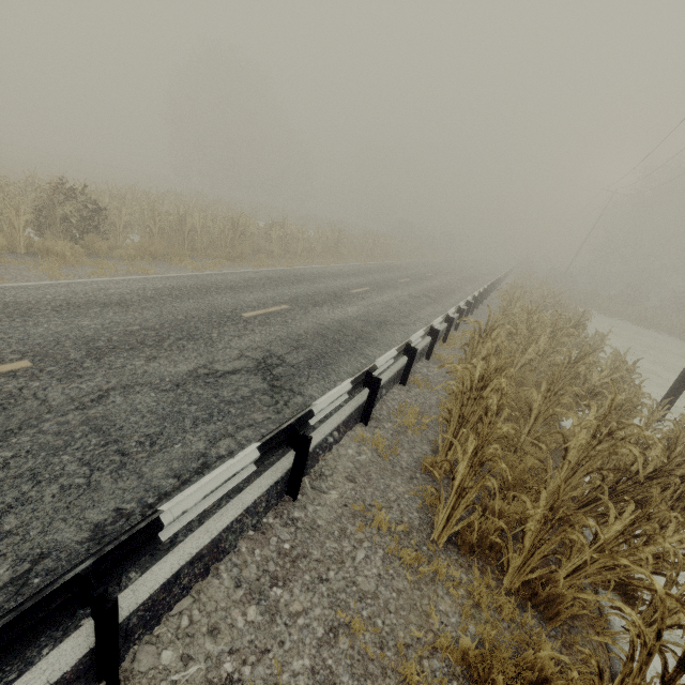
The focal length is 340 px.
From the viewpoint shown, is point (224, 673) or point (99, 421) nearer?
point (224, 673)

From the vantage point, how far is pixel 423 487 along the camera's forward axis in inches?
183

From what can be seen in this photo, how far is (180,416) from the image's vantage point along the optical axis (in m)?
4.44

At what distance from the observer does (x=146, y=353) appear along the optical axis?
5.57 m

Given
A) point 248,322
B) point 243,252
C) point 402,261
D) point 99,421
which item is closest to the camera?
point 99,421

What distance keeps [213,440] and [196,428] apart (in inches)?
11.8

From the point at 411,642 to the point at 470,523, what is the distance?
56.4 inches

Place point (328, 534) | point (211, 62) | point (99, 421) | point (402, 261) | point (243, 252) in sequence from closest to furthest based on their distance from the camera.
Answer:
point (328, 534) → point (99, 421) → point (243, 252) → point (402, 261) → point (211, 62)

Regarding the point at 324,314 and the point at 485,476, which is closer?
the point at 485,476

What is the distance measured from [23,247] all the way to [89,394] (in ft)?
26.8

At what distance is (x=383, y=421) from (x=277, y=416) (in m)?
1.90

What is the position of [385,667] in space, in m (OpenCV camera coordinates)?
(0.34, 2.55, 2.69)

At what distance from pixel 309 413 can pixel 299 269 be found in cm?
1222

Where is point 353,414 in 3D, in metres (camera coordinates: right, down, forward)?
(0.19, 1.19, 5.66)

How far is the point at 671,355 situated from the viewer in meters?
23.1

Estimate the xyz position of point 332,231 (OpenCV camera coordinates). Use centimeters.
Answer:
(-70, -766, 2369)

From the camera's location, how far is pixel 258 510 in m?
3.61

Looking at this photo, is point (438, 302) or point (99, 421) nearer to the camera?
point (99, 421)
